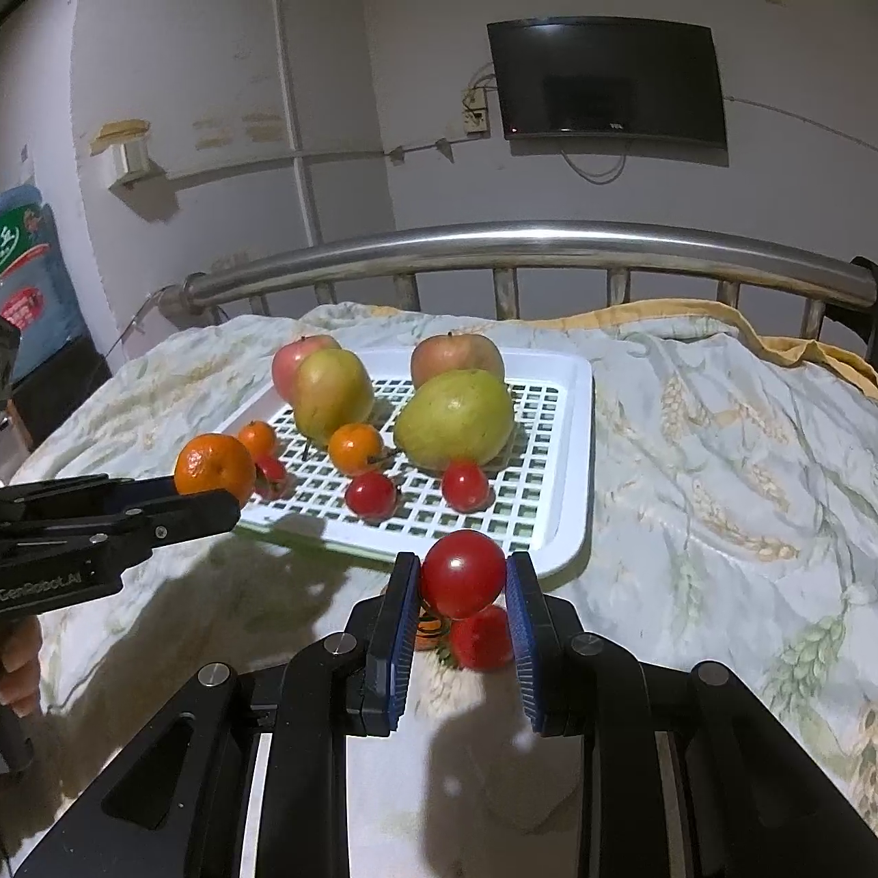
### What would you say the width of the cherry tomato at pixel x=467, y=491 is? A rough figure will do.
roughly 3 cm

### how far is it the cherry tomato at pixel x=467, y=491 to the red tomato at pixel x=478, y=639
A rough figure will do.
roughly 10 cm

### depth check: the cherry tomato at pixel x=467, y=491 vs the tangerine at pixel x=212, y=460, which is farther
the cherry tomato

